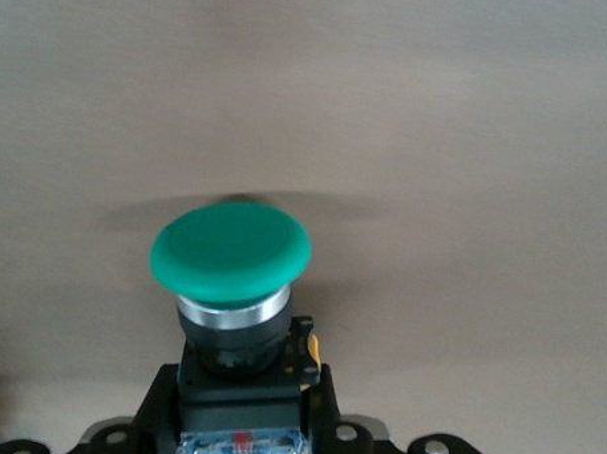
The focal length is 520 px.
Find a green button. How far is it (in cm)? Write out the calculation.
Location: (225, 255)
Endpoints: (154, 274), (307, 236)
Size in pixels = sqrt((307 - 154)^2 + (274 - 236)^2) = 158 px
Real size ≈ 3.8 cm
Depth = focal length * real size / size in pixels = 520 * 3.8 / 158 = 12.5 cm
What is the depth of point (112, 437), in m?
0.12
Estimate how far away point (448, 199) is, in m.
0.15
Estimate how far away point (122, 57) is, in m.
0.13
